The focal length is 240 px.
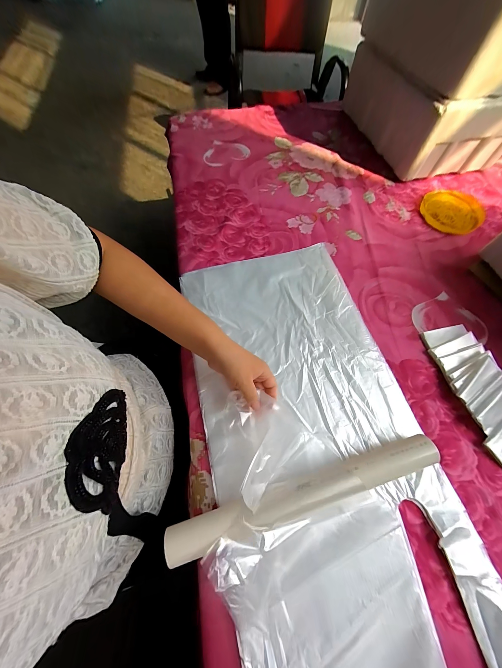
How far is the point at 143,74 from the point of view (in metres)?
1.698

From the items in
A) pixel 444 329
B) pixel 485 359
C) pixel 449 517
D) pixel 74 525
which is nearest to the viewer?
pixel 74 525

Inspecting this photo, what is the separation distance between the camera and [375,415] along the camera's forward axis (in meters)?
0.371

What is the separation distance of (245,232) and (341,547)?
565mm

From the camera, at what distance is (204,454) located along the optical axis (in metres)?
0.351

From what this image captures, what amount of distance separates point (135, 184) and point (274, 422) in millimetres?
1729

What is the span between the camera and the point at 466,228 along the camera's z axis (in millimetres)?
536

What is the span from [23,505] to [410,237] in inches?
27.99

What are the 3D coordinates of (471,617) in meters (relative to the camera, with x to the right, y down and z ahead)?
(0.254, 0.326, 0.275)

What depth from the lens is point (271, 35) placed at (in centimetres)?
126.4

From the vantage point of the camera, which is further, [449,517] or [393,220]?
[393,220]

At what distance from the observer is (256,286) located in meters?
0.469

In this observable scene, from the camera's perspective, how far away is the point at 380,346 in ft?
1.385

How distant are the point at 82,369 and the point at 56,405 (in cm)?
3.4

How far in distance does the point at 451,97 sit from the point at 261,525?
0.793 m

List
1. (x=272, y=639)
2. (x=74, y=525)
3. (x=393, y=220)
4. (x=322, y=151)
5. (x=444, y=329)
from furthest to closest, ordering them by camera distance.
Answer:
(x=322, y=151)
(x=393, y=220)
(x=444, y=329)
(x=272, y=639)
(x=74, y=525)

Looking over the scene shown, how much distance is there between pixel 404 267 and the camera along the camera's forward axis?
1.615 ft

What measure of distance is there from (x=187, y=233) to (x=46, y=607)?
0.563m

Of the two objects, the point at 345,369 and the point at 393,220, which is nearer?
the point at 345,369

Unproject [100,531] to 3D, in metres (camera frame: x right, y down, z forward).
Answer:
(-0.130, 0.172, 0.208)

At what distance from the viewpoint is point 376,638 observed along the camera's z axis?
0.873 ft

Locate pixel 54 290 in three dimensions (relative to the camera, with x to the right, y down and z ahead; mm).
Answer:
(-193, -43, 234)

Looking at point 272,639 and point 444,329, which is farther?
point 444,329
